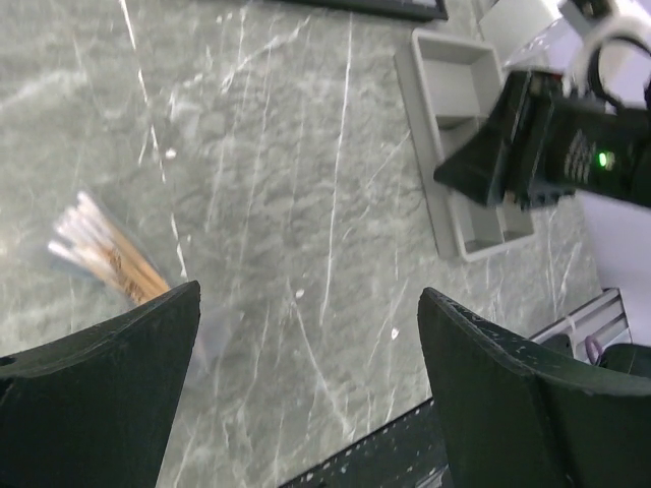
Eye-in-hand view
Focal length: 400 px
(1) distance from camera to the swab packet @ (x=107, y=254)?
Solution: 23.4cm from the camera.
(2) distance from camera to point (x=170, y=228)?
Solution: 27.4cm from the camera.
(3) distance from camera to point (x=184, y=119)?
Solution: 28.9cm from the camera.
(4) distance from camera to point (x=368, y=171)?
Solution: 37.7cm from the camera.
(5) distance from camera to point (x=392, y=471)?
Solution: 34.7cm from the camera.
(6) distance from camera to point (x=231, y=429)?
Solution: 27.9cm from the camera.
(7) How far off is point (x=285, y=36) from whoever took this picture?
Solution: The camera is 34.5cm from point (x=285, y=36).
